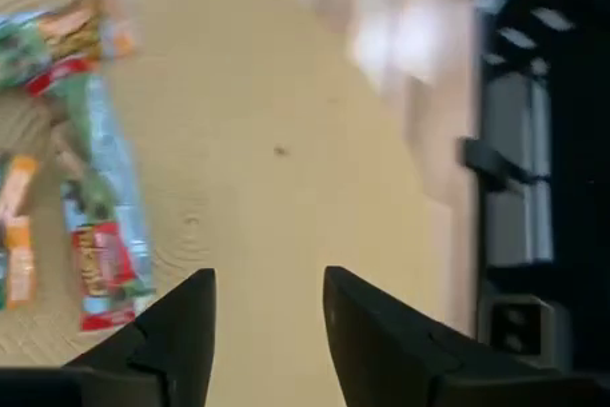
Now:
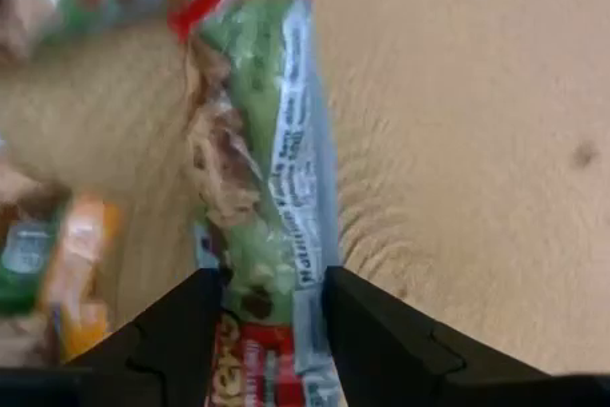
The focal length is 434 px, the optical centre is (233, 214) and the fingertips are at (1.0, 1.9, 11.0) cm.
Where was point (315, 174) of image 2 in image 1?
[116, 156]
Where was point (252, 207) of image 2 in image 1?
[89, 171]
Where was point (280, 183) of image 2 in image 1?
[98, 161]
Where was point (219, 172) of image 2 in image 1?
[70, 154]
